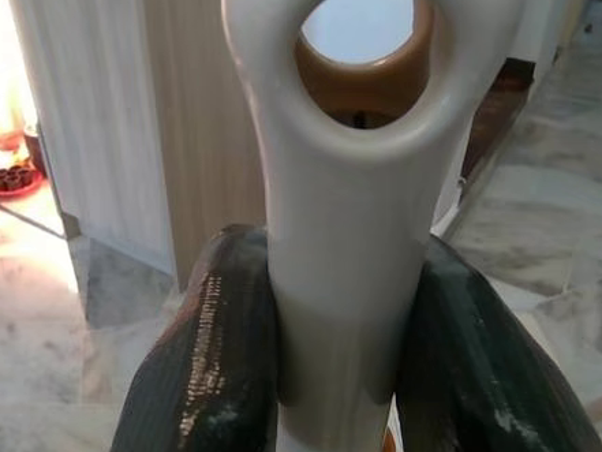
| nearer of the spot at pixel (56, 185) and the spot at pixel (466, 104) | The spot at pixel (466, 104) |
| viewer distance to the spot at pixel (49, 56) | 109 cm |
| range to the spot at pixel (183, 172) | 112 cm |
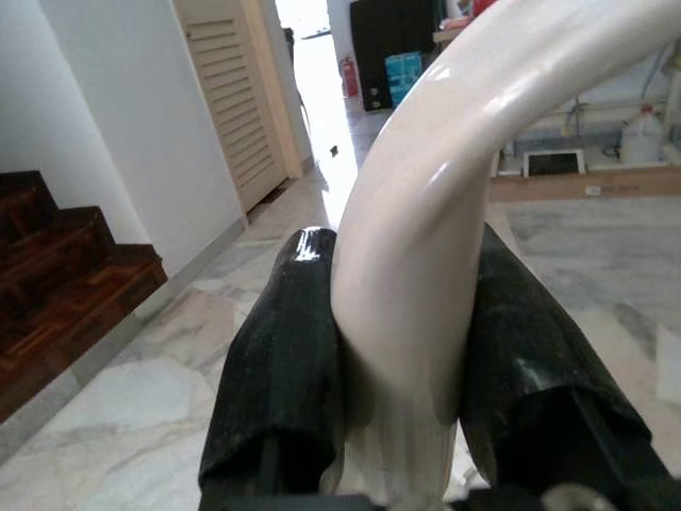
| nearer of the spot at pixel (389, 433) and the spot at pixel (139, 454) | The spot at pixel (389, 433) |
| viewer distance to the spot at pixel (420, 317) | 6 cm |
| range to the spot at pixel (206, 381) | 120 cm |
